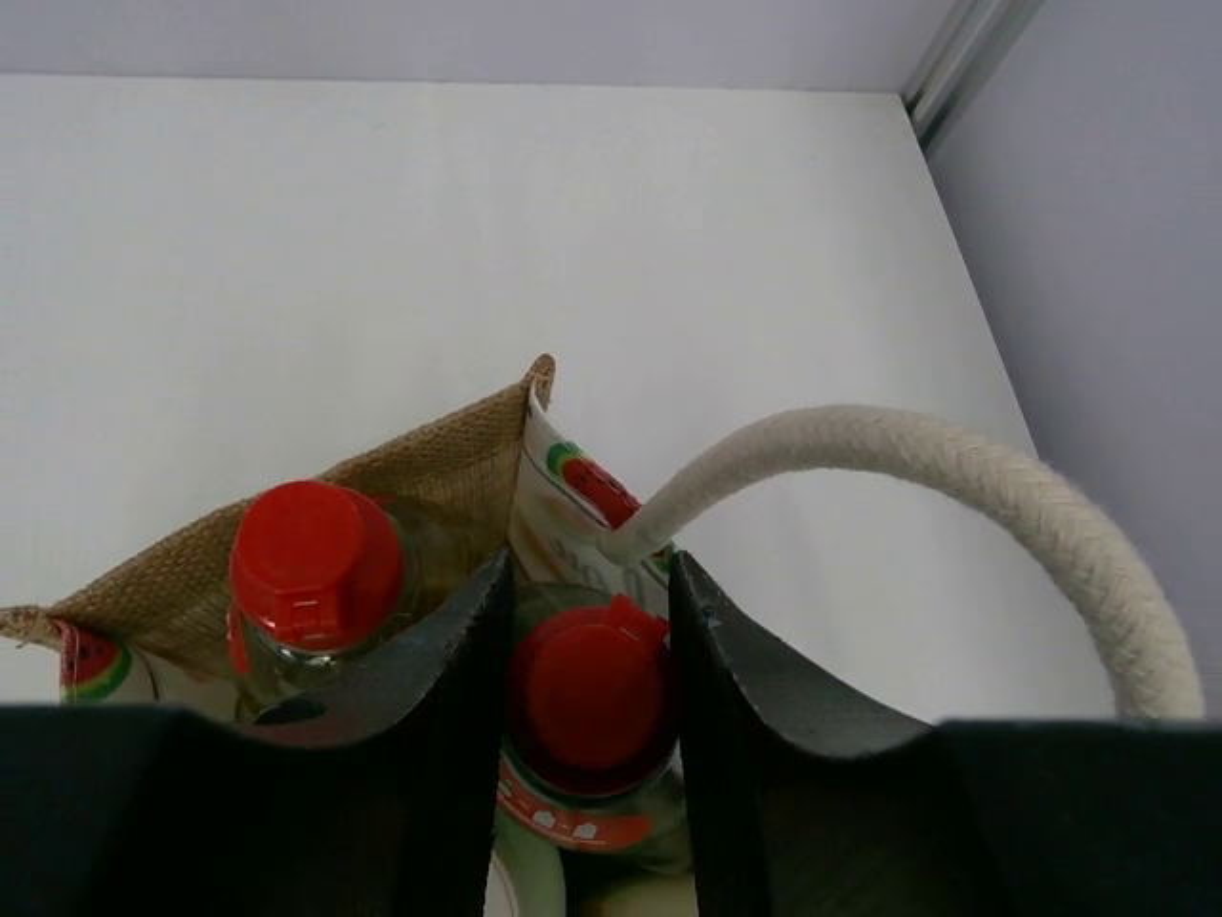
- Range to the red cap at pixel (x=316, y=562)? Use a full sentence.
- From the viewpoint of this photo, the red cap at pixel (x=316, y=562) is 127 mm away.
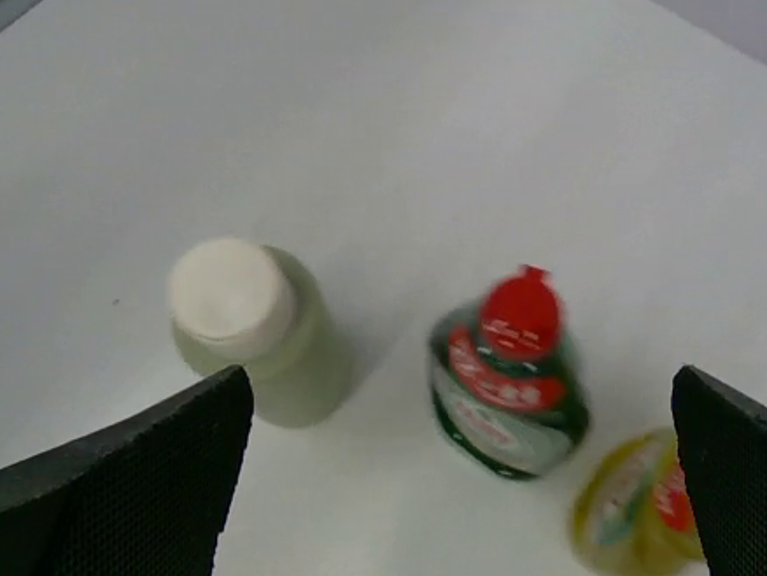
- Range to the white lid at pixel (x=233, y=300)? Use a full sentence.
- From the viewpoint of this photo, the white lid at pixel (x=233, y=300) is 281 mm away.
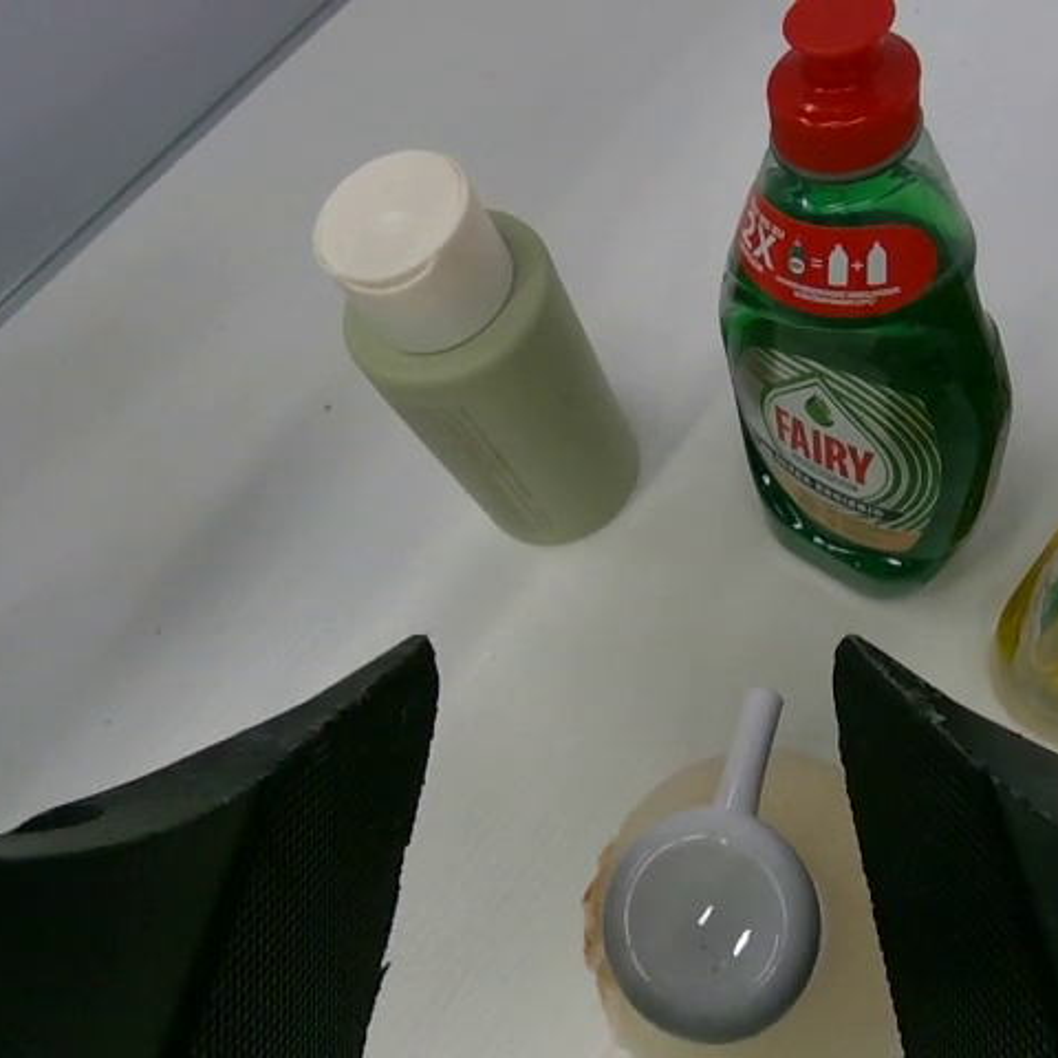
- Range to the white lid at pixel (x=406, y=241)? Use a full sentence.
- From the viewpoint of this photo, the white lid at pixel (x=406, y=241) is 231 mm away.
